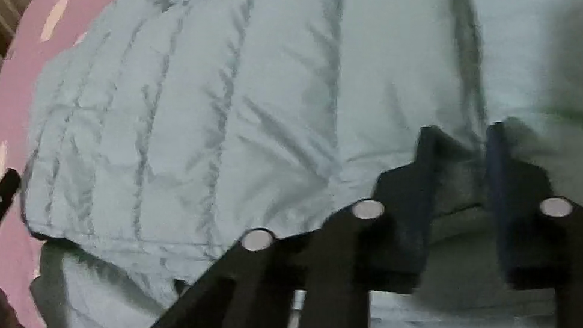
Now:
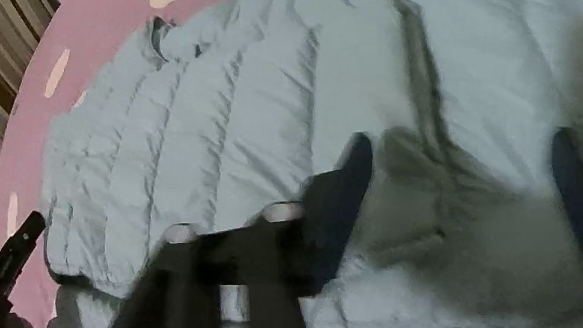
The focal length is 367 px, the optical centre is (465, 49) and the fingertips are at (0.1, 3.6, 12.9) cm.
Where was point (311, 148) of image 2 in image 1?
[334, 113]
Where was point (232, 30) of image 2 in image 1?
out of view
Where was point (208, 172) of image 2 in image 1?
[211, 131]
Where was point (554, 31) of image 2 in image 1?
out of view
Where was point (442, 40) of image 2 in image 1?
[487, 2]
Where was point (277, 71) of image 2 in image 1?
[298, 23]
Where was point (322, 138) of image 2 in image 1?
[349, 103]
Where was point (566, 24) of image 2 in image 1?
out of view
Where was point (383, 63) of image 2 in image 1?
[421, 21]
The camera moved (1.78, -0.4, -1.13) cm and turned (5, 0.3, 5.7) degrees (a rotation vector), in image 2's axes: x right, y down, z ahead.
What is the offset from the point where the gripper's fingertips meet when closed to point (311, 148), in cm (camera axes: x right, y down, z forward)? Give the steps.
Same point in image 1: (334, 113)
Lens distortion: too large to triangulate
Estimated depth ≈ 13.7 cm
Right of the camera ≈ -6.3 cm
Down from the camera ≈ 4.1 cm
Offset = (right, down, depth) - fingertips = (-6.3, 4.1, 13.7) - (0.1, 3.6, 12.9) = (-6.4, 0.5, 0.8) cm
Would the fingertips close on that exact spot? no
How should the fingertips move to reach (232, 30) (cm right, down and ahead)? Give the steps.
Same point in image 1: out of view, so can't triangulate
Estimated depth ≈ 20.3 cm
Right of the camera ≈ -15.1 cm
Down from the camera ≈ -1.2 cm
Offset = (right, down, depth) - fingertips = (-15.1, -1.2, 20.3) - (0.1, 3.6, 12.9) = (-15.2, -4.8, 7.4) cm
Would the fingertips close on that exact spot? no
